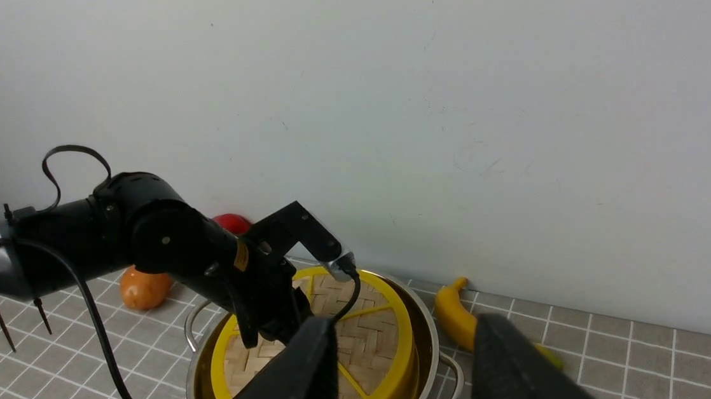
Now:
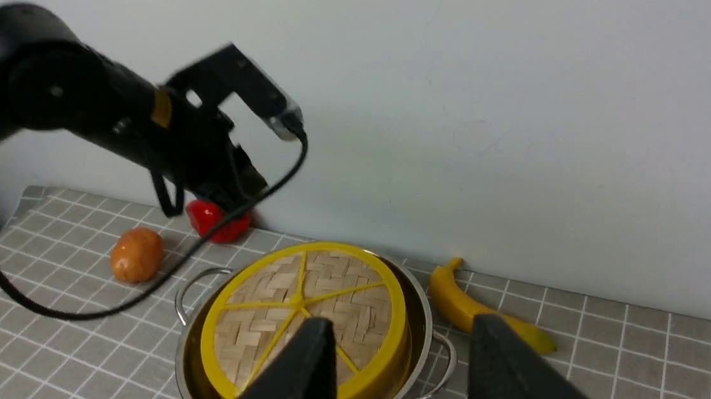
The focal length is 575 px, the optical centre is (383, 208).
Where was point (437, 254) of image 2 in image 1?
[442, 274]
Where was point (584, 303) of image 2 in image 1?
[589, 321]
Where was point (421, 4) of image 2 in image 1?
[420, 34]
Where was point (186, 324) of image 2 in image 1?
[195, 351]
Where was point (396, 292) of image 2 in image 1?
[402, 315]
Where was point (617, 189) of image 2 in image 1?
[618, 208]
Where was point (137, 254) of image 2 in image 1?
[146, 281]
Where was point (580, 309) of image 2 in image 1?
[586, 327]
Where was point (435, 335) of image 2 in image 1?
[442, 356]
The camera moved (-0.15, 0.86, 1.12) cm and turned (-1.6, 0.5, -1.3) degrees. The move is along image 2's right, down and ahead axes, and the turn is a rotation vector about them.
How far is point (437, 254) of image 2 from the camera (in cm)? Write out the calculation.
Same point in image 1: (442, 274)
Lens distortion: small
Without the rotation = (442, 274) rotated by (1.6, -0.5, 1.3) degrees = (435, 259)
Parallax in y = 259 - 254 = 5 px, too small to triangulate
Depth: about 78.3 cm
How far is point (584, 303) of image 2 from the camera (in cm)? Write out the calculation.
Same point in image 1: (589, 321)
Lens distortion: small
Without the rotation = (589, 321) rotated by (1.6, -0.5, 1.3) degrees = (580, 309)
Parallax in y = 309 - 303 = 6 px, too small to triangulate
Depth: about 70.9 cm
